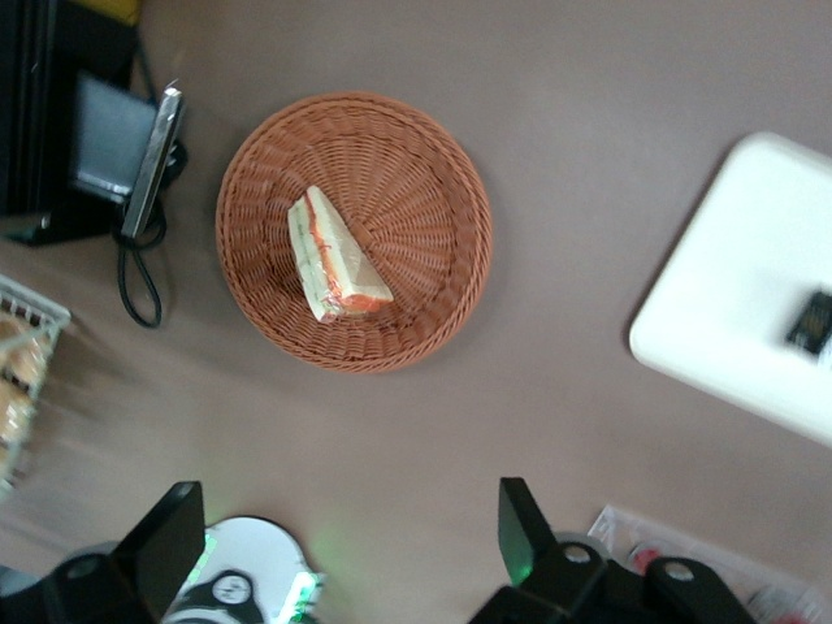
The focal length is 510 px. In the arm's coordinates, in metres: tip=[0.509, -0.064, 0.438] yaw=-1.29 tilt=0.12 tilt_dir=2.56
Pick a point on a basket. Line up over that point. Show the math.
Basket: pixel (417, 169)
Where the gripper would land: (441, 272)
Error right in the image ≈ -0.026 m
Error up in the image ≈ 0.115 m
Image right, in the arm's axes = (cos(yaw), sin(yaw)) = (cos(-1.29), sin(-1.29)) = (0.277, -0.961)
Image up, in the arm's axes = (-sin(yaw), cos(yaw)) = (0.961, 0.277)
Move = error right × image right + error up × image up = -0.026 × (0.277, -0.961) + 0.115 × (0.961, 0.277) = (0.103, 0.057) m
New position = tip + move = (0.509, -0.064) + (0.103, 0.057) = (0.612, -0.007) m
Length of the move = √(0.103² + 0.057²) = 0.118 m
Lined up already (within 0.02 m)? 0.118 ≥ 0.02, so no
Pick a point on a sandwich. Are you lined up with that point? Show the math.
Sandwich: pixel (332, 259)
Where the gripper would land: (441, 272)
Error right in the image ≈ -0.104 m
Error up in the image ≈ 0.027 m
Image right, in the arm's axes = (cos(yaw), sin(yaw)) = (cos(-1.29), sin(-1.29)) = (0.277, -0.961)
Image up, in the arm's axes = (-sin(yaw), cos(yaw)) = (0.961, 0.277)
Move = error right × image right + error up × image up = -0.104 × (0.277, -0.961) + 0.027 × (0.961, 0.277) = (-0.003, 0.107) m
New position = tip + move = (0.509, -0.064) + (-0.003, 0.107) = (0.506, 0.043) m
Length of the move = √((-0.003)² + 0.107²) = 0.107 m
Lined up (within 0.02 m)? 0.107 ≥ 0.02, so no
